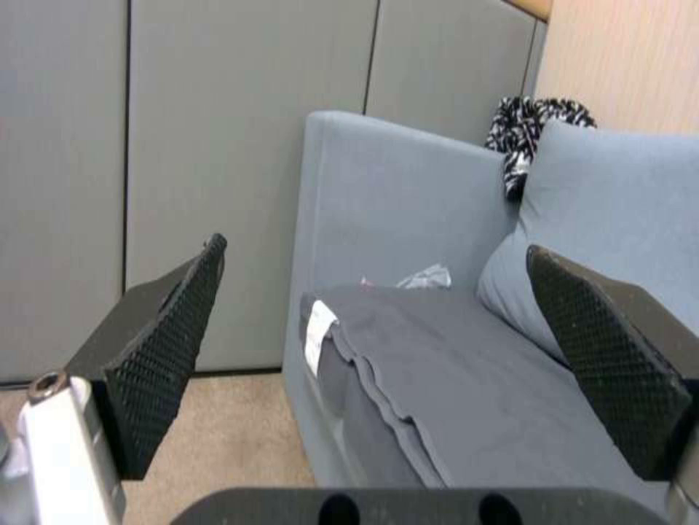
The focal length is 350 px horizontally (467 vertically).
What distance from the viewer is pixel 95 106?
2.410ft

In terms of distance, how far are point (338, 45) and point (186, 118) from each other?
395 millimetres

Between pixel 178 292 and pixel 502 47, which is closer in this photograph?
pixel 178 292

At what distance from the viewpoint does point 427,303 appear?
754 mm

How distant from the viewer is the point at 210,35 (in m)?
0.790

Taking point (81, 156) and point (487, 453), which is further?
point (81, 156)

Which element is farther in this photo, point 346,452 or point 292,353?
point 292,353

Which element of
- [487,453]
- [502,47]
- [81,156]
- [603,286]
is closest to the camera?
[603,286]

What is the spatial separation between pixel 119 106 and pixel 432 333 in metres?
0.735

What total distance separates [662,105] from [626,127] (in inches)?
3.03

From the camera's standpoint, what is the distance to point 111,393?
7.0cm

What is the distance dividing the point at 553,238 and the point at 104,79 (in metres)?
0.963

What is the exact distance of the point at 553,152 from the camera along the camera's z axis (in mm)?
813

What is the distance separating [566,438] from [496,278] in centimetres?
40.4

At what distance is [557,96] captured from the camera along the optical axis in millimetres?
1090

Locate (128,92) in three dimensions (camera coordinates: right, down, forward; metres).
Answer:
(-0.475, -0.270, 0.753)

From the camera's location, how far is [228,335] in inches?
37.17

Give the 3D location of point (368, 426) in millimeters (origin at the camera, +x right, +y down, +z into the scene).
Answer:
(22, 149, 428)

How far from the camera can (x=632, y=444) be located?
0.082 metres

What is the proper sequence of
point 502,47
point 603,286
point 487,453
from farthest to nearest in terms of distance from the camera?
point 502,47, point 487,453, point 603,286

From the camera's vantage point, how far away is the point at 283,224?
0.940 meters

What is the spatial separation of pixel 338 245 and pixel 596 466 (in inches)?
21.54

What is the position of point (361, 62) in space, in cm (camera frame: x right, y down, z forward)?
(2.9, -39.4, 93.4)
